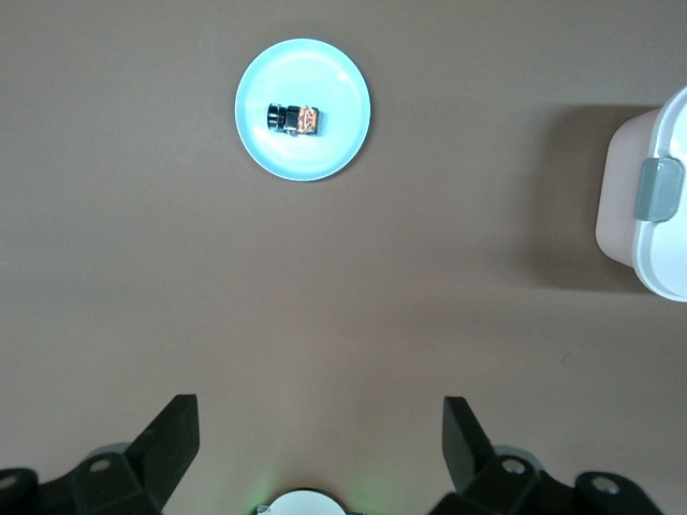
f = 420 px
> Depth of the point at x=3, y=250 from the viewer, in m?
About 0.647 metres
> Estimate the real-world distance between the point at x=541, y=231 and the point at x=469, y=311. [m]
About 0.155 metres
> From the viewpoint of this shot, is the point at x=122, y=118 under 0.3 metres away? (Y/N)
N
